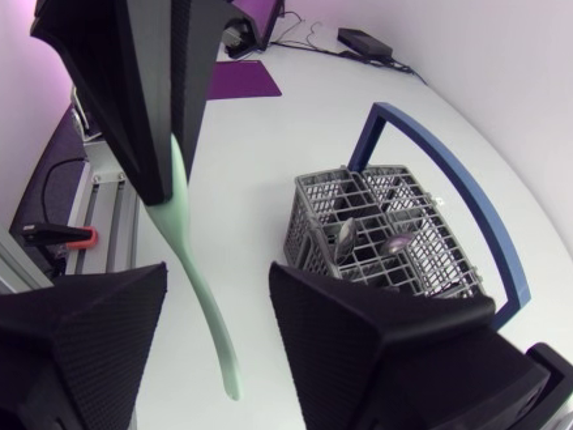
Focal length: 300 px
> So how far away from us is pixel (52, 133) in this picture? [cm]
~151.6 centimetres
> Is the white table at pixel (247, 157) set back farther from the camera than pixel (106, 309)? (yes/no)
yes
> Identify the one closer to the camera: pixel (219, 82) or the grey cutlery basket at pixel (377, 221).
the grey cutlery basket at pixel (377, 221)
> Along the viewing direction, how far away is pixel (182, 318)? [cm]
~30.3 centimetres
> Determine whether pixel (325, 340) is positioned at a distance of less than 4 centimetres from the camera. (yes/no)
no
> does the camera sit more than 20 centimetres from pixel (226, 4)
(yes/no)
no
